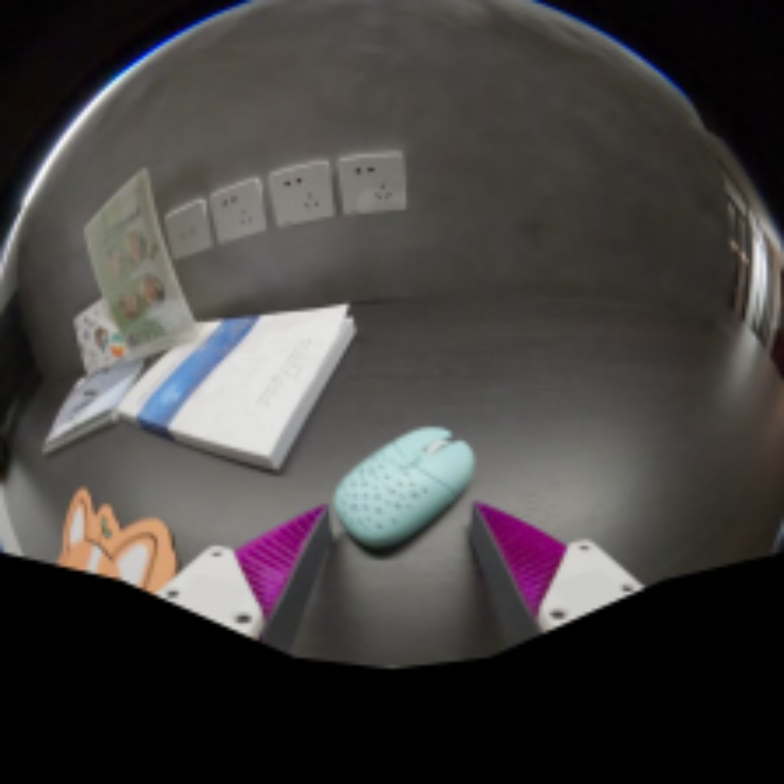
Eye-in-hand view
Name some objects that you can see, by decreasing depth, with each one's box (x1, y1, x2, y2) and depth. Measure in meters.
1. white wall socket: [164, 200, 214, 259]; 0.355 m
2. white wall socket: [210, 178, 266, 245]; 0.354 m
3. white wall socket: [270, 161, 336, 228]; 0.351 m
4. white wall socket: [336, 150, 406, 214]; 0.348 m
5. white book: [119, 304, 357, 469]; 0.287 m
6. mint green computer mouse: [336, 427, 476, 550]; 0.180 m
7. white wall socket: [158, 546, 262, 640]; 0.070 m

